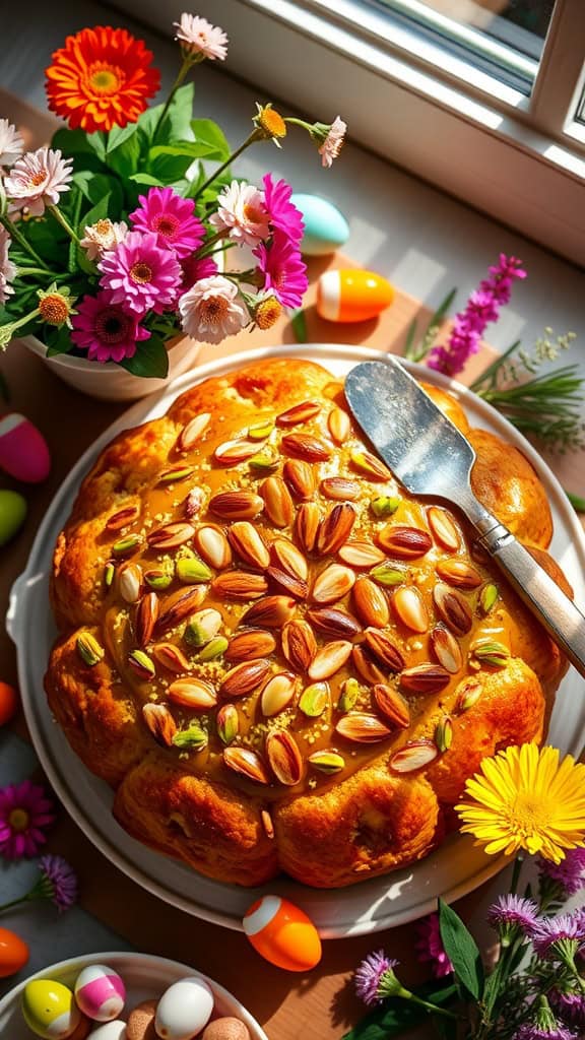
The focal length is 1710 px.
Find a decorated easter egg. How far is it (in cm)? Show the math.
Pixel: (282, 934)
Opposite edges: (252, 905), (315, 964)
Span in the image = √((315 - 252)² + (964 - 905)²) = 86 px
True span ≈ 4.9 cm
Distance from the camera = focal length × true span / span in the image = 1710 × 4.9 / 86 = 97.4 cm
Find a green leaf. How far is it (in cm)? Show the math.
Pixel: (461, 951)
Opposite edges: (441, 899), (479, 999)
Span in the image = √((479 - 441)² + (999 - 899)²) = 107 px
True span ≈ 6.2 cm
Distance from the camera = focal length × true span / span in the image = 1710 × 6.2 / 107 = 99.1 cm
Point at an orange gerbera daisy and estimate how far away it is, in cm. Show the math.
Pixel: (101, 79)
Opposite edges: (48, 100), (152, 57)
Span in the image = √((152 - 48)² + (100 - 57)²) = 113 px
True span ≈ 6.3 cm
Distance from the camera = focal length × true span / span in the image = 1710 × 6.3 / 113 = 95.3 cm
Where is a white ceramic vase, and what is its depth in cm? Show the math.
Pixel: (115, 374)
Opposite edges: (21, 342), (192, 367)
Span in the image = √((192 - 21)² + (367 - 342)²) = 173 px
True span ≈ 10.7 cm
Distance from the camera = focal length × true span / span in the image = 1710 × 10.7 / 173 = 105.8 cm
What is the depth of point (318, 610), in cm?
95.3
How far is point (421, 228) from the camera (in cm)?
118.6
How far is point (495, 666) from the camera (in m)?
0.957
